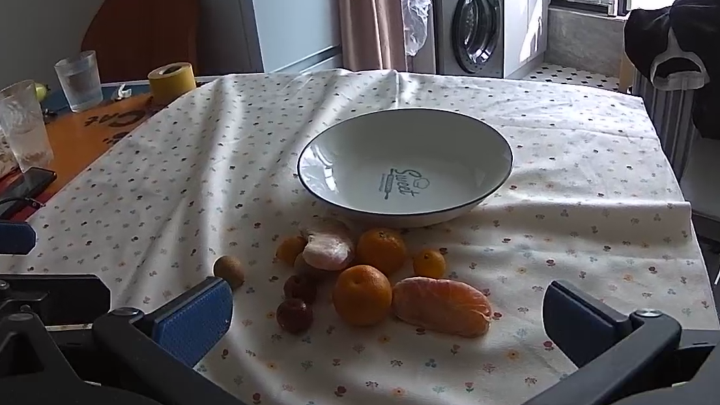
[request] To reach the yellow tape roll starting at the phone, which would be the wrong way to move in the image, right or left?
[reply] Left.
[request] Suppose a half-photo thumbnail must include the phone. Which half, left or right, should it show?
[reply] Left.
[request] To slide the peeled mandarin at column 442, row 306 away from the yellow tape roll, which way should I push it, right or left, from the camera's view?
[reply] Right.
[request] Using a depth slice that isolates whichever of the peeled mandarin at column 442, row 306 and the yellow tape roll is nearer, would the slice exclude the yellow tape roll?
[reply] Yes.
